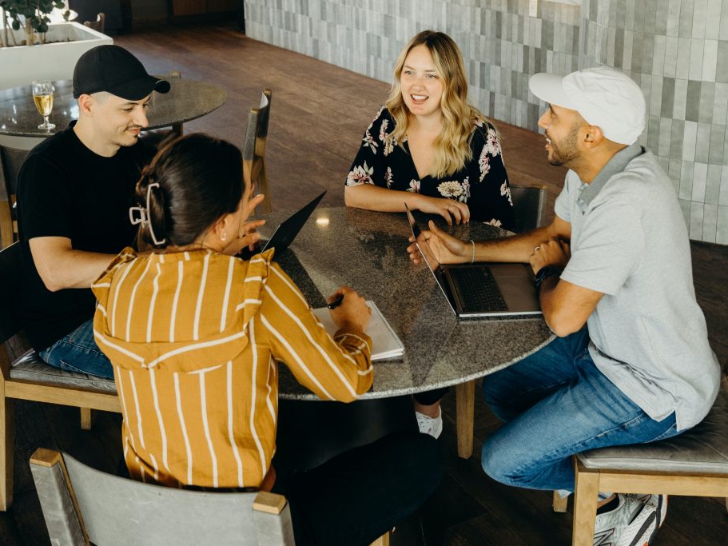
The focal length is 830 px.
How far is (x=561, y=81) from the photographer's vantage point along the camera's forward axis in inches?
73.8

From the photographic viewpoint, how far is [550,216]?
446 centimetres

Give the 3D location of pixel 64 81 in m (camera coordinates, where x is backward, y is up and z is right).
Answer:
(-4.23, 0.97, -1.51)

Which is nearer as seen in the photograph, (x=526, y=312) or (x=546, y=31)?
(x=526, y=312)

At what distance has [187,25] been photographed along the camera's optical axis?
1108 cm

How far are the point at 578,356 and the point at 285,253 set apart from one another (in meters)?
0.80

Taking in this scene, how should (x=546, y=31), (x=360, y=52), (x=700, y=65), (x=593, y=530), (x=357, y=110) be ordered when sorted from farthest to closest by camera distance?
(x=360, y=52) → (x=357, y=110) → (x=546, y=31) → (x=700, y=65) → (x=593, y=530)

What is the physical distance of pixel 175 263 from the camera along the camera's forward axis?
1423 millimetres

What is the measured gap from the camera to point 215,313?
1.37 m

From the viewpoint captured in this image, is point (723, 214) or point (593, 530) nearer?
point (593, 530)

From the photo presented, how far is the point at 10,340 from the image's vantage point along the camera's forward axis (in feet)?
11.0

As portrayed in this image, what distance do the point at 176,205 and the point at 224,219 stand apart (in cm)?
10

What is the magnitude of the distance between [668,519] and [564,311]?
2.99ft

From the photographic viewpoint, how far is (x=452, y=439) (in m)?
2.68

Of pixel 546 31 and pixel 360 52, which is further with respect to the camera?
pixel 360 52

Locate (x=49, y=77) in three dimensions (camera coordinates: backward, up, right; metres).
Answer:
(-5.45, 1.27, -2.05)

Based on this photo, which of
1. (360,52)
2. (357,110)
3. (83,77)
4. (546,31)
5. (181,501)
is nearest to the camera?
(181,501)

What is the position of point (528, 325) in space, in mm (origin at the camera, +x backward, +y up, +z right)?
(-1834, -117, 365)

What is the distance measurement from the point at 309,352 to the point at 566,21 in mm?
4770

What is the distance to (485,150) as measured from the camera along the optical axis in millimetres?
2589

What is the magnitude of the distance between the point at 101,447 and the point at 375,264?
1172 millimetres

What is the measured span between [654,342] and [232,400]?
0.91 meters

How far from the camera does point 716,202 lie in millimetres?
4023
